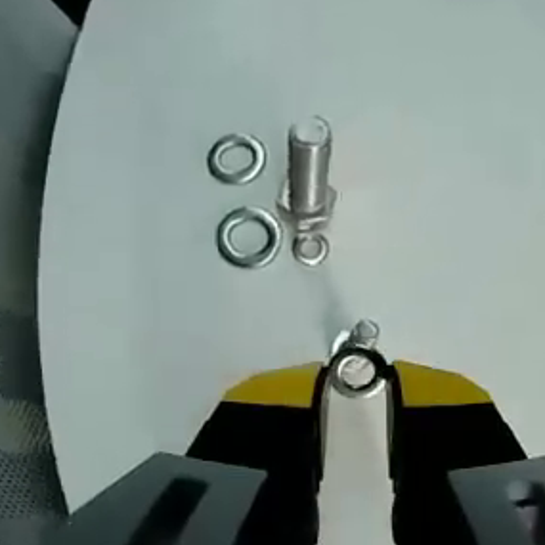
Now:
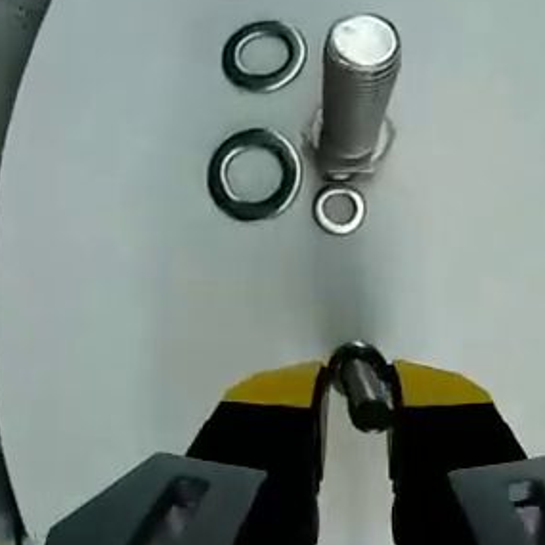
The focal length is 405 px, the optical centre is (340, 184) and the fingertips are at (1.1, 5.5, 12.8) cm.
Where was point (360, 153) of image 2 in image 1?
[317, 207]
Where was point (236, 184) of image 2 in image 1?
[236, 245]
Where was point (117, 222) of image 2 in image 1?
[151, 287]
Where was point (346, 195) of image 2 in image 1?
[314, 238]
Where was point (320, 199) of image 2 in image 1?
[296, 244]
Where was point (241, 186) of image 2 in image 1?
[240, 245]
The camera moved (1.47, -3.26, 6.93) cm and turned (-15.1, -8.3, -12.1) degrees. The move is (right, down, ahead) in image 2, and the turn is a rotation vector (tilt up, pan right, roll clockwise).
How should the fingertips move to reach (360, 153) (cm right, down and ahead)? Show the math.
Same point in image 1: (317, 207)
Lens distortion: small
Without the rotation = (317, 207) rotated by (15.1, 8.3, 12.1) degrees = (383, 100)
Parallax in y = 100 - 153 = -53 px
Pixels from centre = 100 - 184 = -84 px
Depth = (focal length × move down - pixels from centre × move ahead) / parallax = (405 × (-3.26) - (-84) × 6.93) / (-53) = (-1320.3 - (-582.12)) / (-53) = -738.18 / (-53) = 13.9 cm
Right of the camera = (x - centre x) × depth / focal length = (360 - 340) × 13.9 / 405 = 0.7 cm
Down from the camera = (y - centre y) × depth / focal length = (153 - 184) × 13.9 / 405 = -1.1 cm
Offset = (right, down, depth) - fingertips = (0.7, -1.1, 13.9) - (1.1, 5.5, 12.8) = (-0.4, -6.6, 1.1) cm
Between the fingers? no
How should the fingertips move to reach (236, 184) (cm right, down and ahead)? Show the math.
Same point in image 1: (236, 245)
Lens distortion: small
Without the rotation = (236, 245) rotated by (15.1, 8.3, 12.1) degrees = (298, 122)
Parallax in x = 298 - 236 = 62 px
Pixels from centre = 298 - 340 = -42 px
Depth = (focal length × move right - pixels from centre × move ahead) / parallax = (405 × 1.47 - (-42) × 6.93) / 62 = (595.35 - (-291.06)) / 62 = 886.41 / 62 = 14.3 cm
Right of the camera = (x - centre x) × depth / focal length = (236 - 340) × 14.3 / 405 = -3.7 cm
Down from the camera = (y - centre y) × depth / focal length = (184 - 184) × 14.3 / 405 = 0.0 cm
Offset = (right, down, depth) - fingertips = (-3.7, 0.0, 14.3) - (1.1, 5.5, 12.8) = (-4.8, -5.5, 1.5) cm
Between the fingers? no
